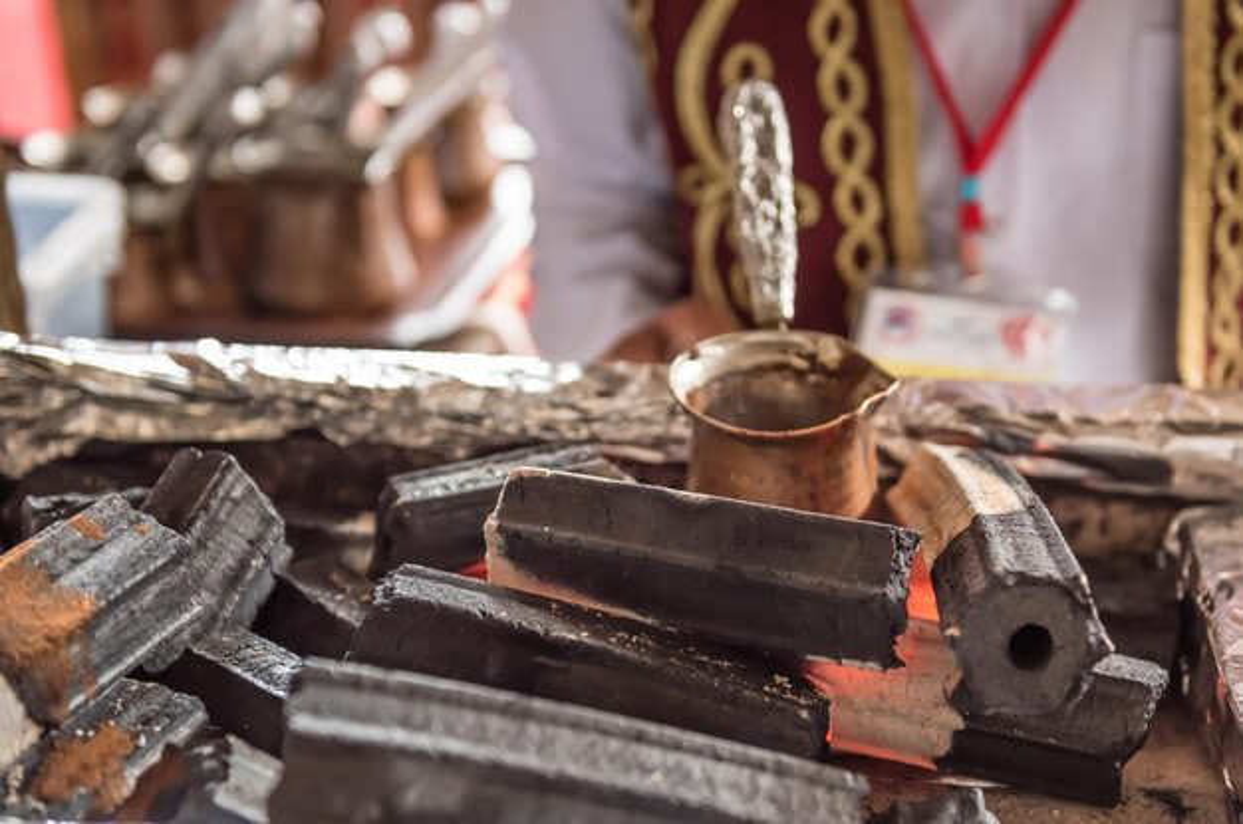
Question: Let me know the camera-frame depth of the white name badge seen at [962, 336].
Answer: about 109.1 centimetres

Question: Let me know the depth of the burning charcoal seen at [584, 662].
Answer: about 70.2 centimetres

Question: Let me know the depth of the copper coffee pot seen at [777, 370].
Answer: about 79.2 centimetres

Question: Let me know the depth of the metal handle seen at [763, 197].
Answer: about 78.3 centimetres

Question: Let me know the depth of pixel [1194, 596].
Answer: about 80.5 centimetres

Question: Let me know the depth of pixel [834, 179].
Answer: about 111.6 centimetres

